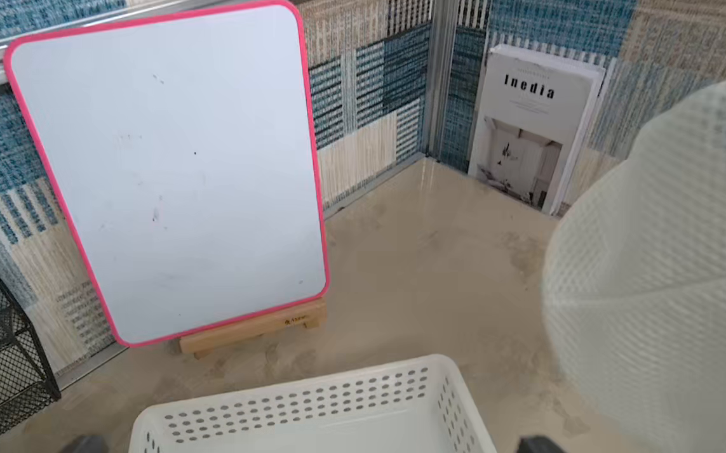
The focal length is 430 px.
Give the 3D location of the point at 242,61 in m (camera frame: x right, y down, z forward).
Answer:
(-0.118, -0.150, 0.400)

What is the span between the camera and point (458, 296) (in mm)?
647

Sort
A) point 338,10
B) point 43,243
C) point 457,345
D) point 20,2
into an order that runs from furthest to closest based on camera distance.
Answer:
point 338,10 > point 457,345 > point 43,243 > point 20,2

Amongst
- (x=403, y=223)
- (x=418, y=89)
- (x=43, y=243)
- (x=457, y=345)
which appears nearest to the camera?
(x=43, y=243)

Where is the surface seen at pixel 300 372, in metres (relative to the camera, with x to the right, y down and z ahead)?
(-0.084, 0.175, 0.549)

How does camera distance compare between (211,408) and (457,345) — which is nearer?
(211,408)

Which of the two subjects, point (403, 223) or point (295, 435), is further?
point (403, 223)

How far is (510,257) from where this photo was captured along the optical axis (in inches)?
28.01

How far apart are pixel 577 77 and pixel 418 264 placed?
363 mm

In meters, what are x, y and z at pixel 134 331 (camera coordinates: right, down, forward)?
(-0.268, 0.115, 0.475)

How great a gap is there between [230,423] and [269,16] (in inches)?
15.31

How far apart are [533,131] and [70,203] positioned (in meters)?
0.715

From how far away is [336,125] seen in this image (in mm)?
745

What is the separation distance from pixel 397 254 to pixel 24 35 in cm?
54.8

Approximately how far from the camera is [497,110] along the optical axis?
31.98 inches

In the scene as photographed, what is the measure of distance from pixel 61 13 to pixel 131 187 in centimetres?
16.8

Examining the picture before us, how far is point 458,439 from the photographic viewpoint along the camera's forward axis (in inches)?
18.38

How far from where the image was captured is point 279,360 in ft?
1.837

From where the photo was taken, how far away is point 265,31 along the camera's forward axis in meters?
0.397

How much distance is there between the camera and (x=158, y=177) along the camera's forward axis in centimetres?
41.2

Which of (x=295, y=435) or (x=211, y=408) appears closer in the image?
(x=211, y=408)

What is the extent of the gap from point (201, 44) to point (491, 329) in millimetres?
489

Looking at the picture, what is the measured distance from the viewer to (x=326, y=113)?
2.343 ft
